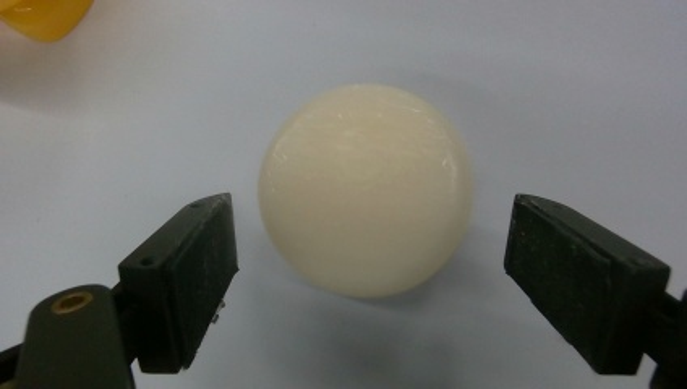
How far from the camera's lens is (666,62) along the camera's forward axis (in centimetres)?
12.3

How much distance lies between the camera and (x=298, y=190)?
0.103 m

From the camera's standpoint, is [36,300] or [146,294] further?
[36,300]

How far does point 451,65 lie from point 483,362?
0.361 feet

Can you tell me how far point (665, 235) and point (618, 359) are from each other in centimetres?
8.2

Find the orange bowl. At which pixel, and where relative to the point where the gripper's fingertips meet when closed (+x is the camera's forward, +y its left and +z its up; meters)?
(41,18), offset (0.034, 0.135, 0.082)

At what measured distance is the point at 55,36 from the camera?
0.155 m

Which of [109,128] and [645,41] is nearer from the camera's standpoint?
[645,41]

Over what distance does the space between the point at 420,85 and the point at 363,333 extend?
0.097 m

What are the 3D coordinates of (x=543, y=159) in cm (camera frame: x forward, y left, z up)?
(12.7, -7.3, 1.3)

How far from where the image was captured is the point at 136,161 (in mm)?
150

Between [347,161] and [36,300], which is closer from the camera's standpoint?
[347,161]

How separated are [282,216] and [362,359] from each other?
0.219ft

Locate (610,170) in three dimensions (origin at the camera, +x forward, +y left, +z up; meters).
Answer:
(0.123, -0.095, 0.009)

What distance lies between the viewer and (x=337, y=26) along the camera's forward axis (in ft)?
0.460

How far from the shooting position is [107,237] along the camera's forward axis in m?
0.150

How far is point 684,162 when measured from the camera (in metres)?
0.120

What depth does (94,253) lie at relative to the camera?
0.492ft
